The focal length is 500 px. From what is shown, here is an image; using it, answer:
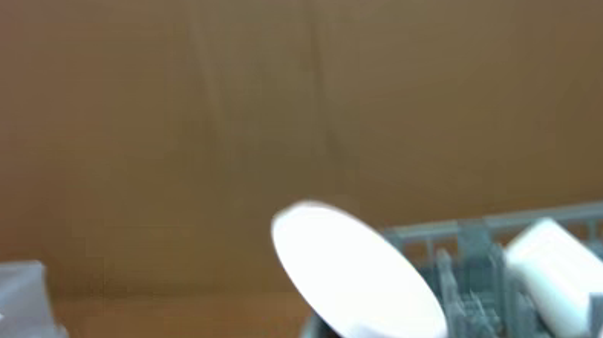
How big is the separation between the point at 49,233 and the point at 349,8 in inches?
22.37

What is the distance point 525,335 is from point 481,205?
245 mm

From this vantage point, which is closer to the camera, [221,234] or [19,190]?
[221,234]

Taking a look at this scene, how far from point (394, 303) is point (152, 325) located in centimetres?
39.6

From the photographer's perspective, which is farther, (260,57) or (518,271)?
(260,57)

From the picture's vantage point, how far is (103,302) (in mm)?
775

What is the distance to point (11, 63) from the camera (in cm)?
73.3

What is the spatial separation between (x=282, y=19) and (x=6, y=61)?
405 millimetres

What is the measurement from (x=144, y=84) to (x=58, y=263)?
338 mm

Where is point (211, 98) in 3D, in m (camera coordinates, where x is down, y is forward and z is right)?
(-0.088, 0.650, -0.111)

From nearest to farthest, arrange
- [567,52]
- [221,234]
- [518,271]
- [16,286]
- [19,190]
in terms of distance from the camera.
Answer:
[518,271] → [567,52] → [16,286] → [221,234] → [19,190]

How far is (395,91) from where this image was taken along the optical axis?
583mm

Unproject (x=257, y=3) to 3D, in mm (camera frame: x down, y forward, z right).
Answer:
(-193, 603, -49)

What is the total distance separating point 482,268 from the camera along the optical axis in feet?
1.669

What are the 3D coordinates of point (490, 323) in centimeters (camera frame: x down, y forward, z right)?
(15.3, 46.7, 18.8)

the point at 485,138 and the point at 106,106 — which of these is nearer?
the point at 485,138

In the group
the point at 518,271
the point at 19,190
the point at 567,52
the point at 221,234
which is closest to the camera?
the point at 518,271

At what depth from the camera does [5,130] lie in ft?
2.522

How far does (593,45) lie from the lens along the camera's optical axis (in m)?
0.512

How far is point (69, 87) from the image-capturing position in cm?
71.2

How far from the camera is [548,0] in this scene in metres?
0.514

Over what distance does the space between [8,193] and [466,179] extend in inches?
26.70

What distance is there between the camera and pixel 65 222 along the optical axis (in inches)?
30.75
